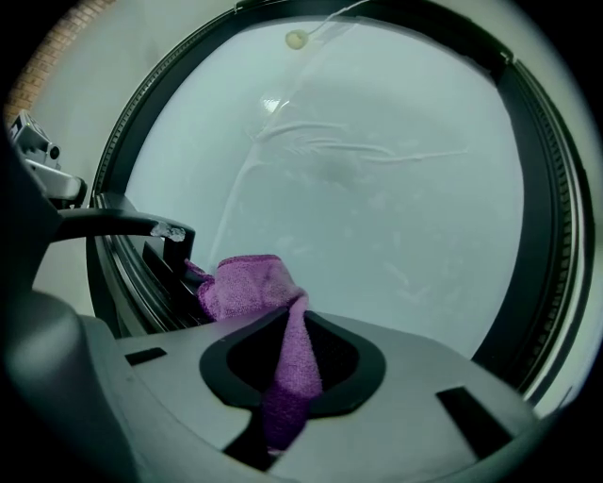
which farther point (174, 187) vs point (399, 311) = Point (174, 187).
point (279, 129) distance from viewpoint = 0.136 m.
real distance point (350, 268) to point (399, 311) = 0.071 m.
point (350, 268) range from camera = 0.127 m.
